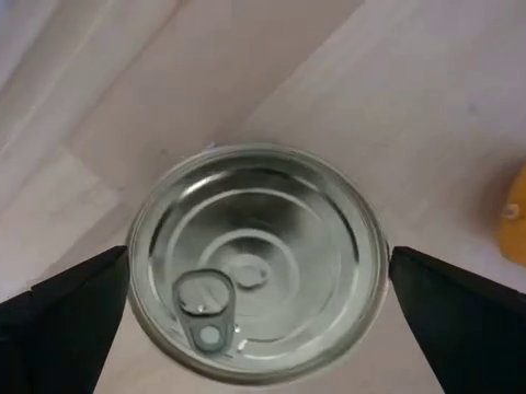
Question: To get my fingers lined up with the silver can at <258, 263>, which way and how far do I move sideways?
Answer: 4 mm to the right.

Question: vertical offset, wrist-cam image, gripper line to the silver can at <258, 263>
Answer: 15 mm down.

